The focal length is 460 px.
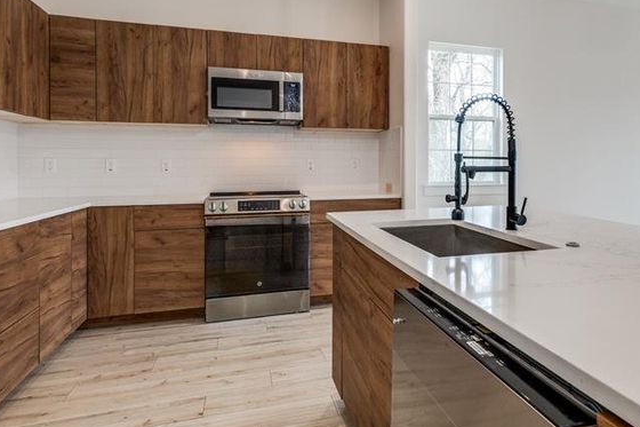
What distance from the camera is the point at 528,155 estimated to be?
4720 millimetres

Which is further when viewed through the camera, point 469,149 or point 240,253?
point 469,149

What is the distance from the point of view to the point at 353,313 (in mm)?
1882

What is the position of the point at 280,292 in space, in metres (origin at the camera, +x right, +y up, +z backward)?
(-0.28, -0.59, -3.69)

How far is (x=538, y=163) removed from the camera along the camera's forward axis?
15.6 feet

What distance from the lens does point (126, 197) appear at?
3.82m

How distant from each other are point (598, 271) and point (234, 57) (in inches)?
129

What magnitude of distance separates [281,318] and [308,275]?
371 millimetres

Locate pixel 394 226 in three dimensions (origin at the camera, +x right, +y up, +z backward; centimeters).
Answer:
(32, -5, -190)

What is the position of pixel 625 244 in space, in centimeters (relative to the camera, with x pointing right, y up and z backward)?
(97, -10, -132)

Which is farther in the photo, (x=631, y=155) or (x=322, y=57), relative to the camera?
(x=631, y=155)

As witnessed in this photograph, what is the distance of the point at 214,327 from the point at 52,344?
95cm

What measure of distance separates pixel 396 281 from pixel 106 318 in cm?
295

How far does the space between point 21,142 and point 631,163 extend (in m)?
6.10

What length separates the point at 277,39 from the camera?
12.2ft

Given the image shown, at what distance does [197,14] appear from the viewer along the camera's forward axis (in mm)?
3954

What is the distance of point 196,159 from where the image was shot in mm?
4042

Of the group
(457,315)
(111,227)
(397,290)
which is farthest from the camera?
(111,227)

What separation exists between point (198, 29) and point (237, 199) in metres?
1.42

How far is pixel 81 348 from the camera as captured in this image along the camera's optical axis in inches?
129

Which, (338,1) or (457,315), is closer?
(457,315)

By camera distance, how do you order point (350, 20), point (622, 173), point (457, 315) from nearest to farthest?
point (457, 315) < point (350, 20) < point (622, 173)

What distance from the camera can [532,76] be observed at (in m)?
4.66
